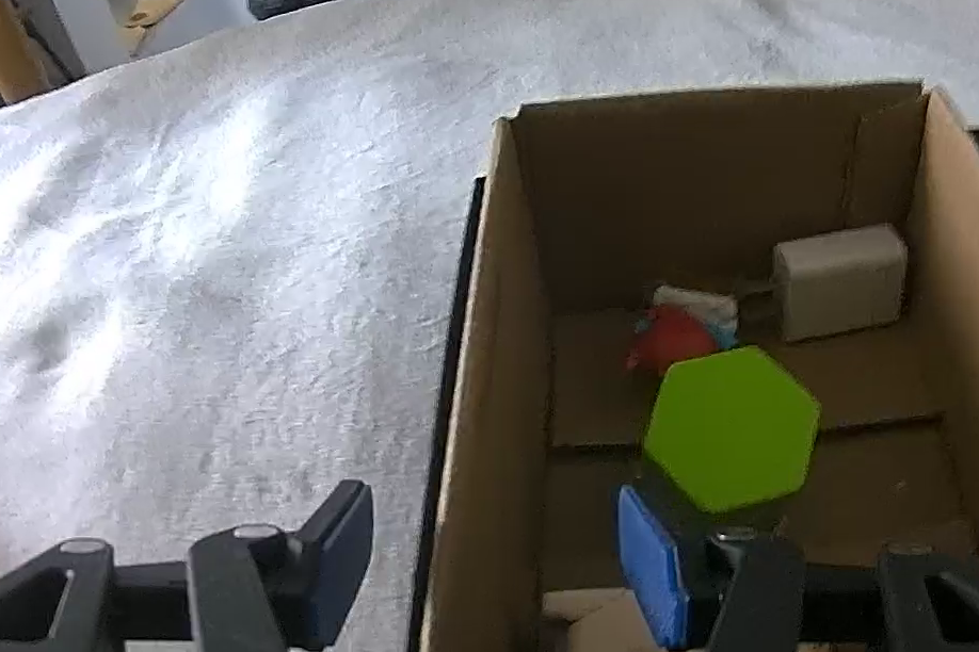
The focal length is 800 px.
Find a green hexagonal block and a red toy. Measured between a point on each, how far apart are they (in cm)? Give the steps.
Green hexagonal block: pixel (734, 423), depth ~ 21.0 cm
Red toy: pixel (669, 336), depth ~ 26.4 cm
Offset in the image plane ~ 2.3 cm
Depth offset = 26.4 - 21.0 = 5.4 cm
Distance = sqrt(offset in the image plane**2 + depth offset**2) = sqrt(2.3**2 + 5.4**2) = 5.9 cm
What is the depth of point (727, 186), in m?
0.270
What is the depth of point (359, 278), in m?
0.378
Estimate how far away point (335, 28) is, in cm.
64.8
